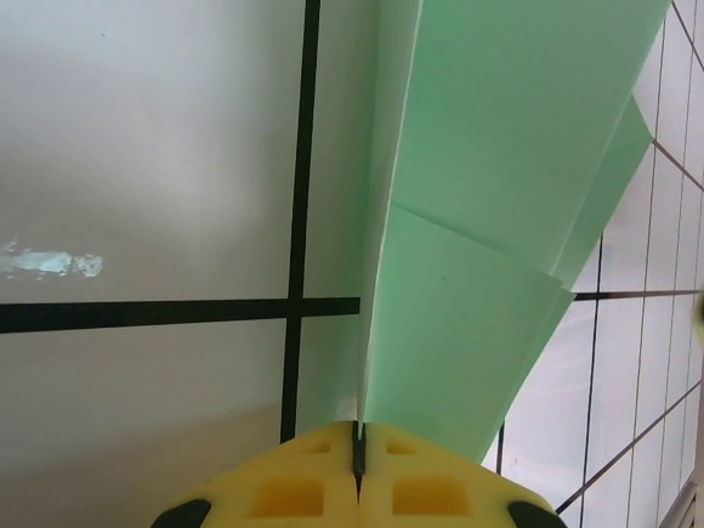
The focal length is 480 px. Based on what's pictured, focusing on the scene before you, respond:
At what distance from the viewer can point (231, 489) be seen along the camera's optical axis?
6.6 centimetres

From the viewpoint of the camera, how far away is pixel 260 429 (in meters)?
0.095

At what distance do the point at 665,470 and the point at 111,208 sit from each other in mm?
494

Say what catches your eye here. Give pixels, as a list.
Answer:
- paper plane (500, 197)

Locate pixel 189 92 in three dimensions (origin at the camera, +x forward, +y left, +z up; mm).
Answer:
(81, 27, 29)

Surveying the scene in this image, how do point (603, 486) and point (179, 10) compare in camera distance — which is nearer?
point (179, 10)

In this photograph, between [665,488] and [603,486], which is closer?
[603,486]

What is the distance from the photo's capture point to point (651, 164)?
31.2 cm

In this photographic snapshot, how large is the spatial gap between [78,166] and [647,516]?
45.2cm

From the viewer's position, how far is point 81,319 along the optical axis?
0.070 m

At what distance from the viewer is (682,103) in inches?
14.74

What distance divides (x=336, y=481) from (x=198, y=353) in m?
0.033

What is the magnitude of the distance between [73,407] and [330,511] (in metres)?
0.041

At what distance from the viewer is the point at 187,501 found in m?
0.063

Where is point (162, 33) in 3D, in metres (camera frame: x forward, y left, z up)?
(0.077, 0.030, 0.037)

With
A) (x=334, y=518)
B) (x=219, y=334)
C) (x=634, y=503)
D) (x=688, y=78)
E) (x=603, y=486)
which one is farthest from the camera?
(x=688, y=78)

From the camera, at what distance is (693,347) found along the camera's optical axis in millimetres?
480

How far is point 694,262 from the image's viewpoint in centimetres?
45.2
